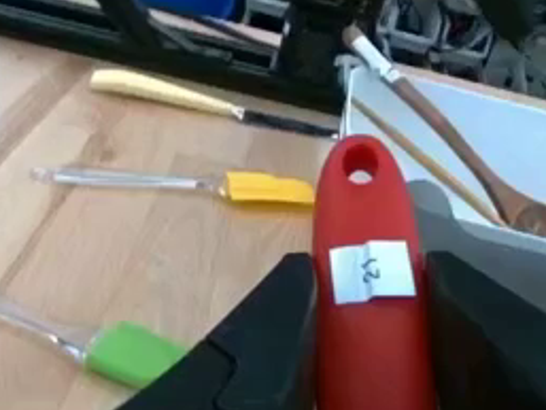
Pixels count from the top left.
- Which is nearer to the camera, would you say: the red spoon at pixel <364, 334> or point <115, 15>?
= red spoon at pixel <364, 334>
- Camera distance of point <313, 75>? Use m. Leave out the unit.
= 0.583
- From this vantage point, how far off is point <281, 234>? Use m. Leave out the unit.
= 0.417
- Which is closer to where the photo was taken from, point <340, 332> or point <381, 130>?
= point <340, 332>
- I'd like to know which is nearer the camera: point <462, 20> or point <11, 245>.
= point <11, 245>
